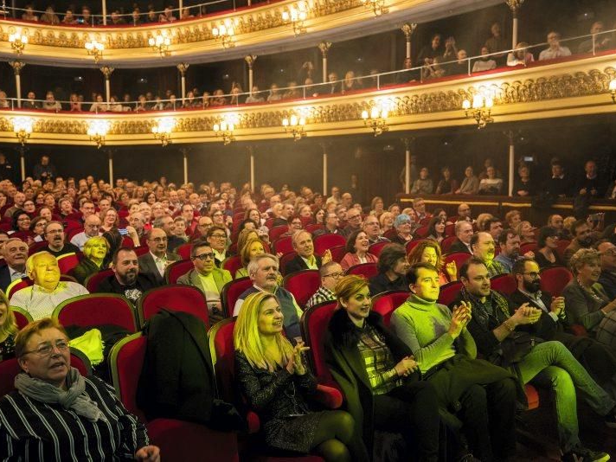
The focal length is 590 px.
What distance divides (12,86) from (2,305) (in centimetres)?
2231

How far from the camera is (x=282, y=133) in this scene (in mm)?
18194

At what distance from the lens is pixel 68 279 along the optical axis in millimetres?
4388

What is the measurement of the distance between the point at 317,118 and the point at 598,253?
44.0 feet

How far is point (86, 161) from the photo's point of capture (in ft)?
75.7

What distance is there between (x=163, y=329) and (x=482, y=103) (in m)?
11.2

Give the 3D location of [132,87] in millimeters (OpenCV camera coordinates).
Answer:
(-7047, -5763, 23757)

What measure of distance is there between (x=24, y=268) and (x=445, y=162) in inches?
499

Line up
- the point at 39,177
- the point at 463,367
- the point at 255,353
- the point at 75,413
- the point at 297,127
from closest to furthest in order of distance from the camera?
1. the point at 75,413
2. the point at 255,353
3. the point at 463,367
4. the point at 297,127
5. the point at 39,177

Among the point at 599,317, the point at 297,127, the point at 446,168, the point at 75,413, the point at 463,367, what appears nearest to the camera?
the point at 75,413

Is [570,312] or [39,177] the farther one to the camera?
[39,177]

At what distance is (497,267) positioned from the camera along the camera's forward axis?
5.32m

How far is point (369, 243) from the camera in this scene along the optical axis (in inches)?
279

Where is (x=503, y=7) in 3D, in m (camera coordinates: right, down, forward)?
(4.80, -5.50, 14.30)

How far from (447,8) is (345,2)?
3263 millimetres

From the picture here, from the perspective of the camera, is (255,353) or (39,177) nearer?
(255,353)

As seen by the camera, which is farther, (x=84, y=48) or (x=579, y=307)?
(x=84, y=48)

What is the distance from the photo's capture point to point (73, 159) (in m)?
22.8

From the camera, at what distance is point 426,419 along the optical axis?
9.72 ft

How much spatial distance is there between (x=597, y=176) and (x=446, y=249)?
578cm

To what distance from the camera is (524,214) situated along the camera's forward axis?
38.4 feet

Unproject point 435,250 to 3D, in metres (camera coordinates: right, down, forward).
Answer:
(0.96, 0.15, 4.37)

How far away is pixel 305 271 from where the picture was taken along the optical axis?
190 inches
